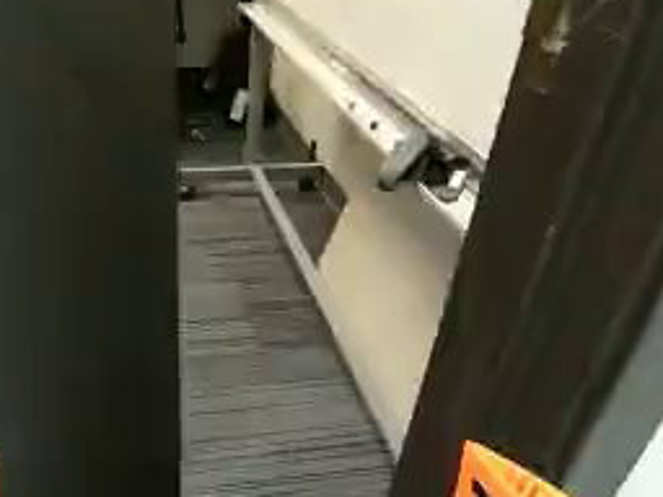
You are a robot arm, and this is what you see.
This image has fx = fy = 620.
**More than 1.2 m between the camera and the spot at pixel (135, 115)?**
no

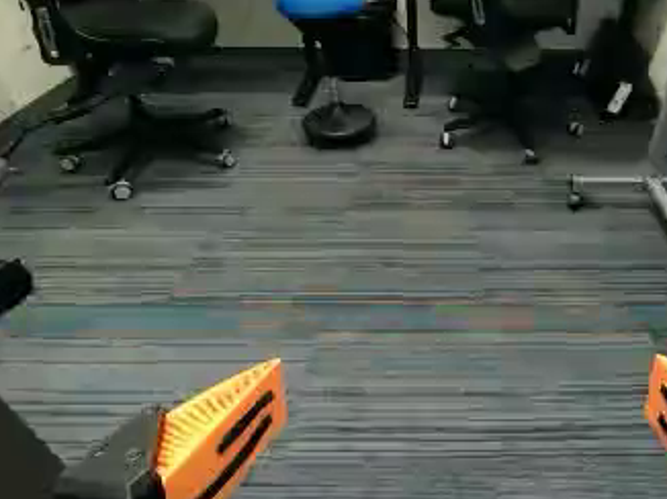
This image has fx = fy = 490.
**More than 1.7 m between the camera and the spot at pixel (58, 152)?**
yes

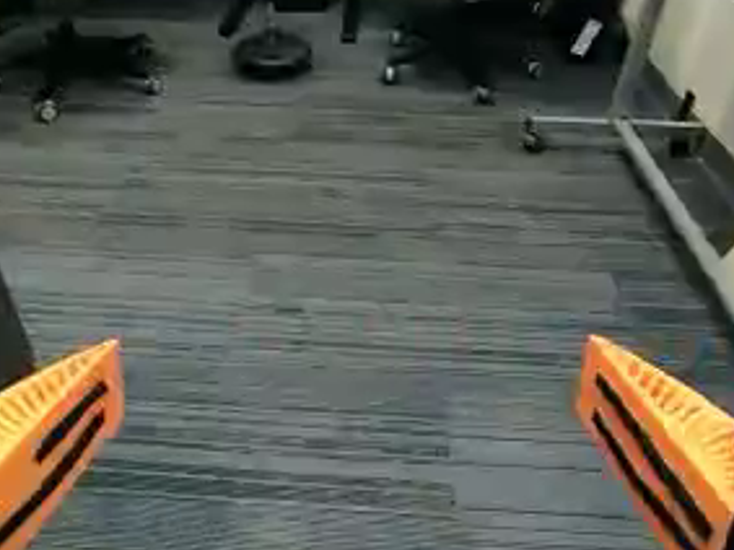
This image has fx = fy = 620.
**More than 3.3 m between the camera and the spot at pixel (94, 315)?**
no

